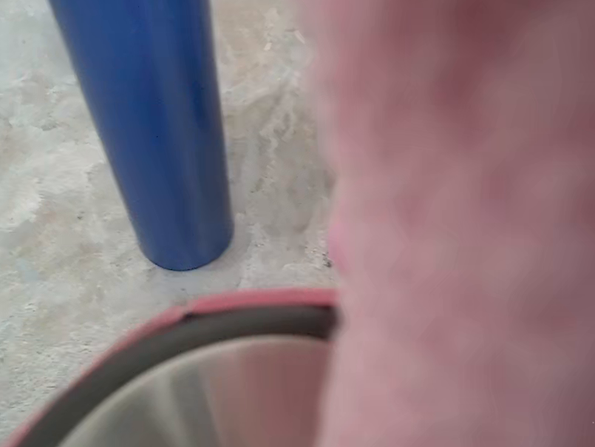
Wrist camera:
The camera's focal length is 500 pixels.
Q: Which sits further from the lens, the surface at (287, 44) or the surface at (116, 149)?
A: the surface at (287, 44)
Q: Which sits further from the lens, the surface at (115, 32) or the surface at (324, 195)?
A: the surface at (324, 195)
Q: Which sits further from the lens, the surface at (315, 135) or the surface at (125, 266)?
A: the surface at (315, 135)
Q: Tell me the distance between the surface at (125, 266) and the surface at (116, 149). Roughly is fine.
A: 4 inches
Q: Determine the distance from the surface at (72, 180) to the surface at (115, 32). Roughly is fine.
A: 7 inches
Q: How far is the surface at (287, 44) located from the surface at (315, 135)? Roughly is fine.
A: 4 inches
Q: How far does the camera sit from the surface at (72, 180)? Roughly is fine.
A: 13 inches
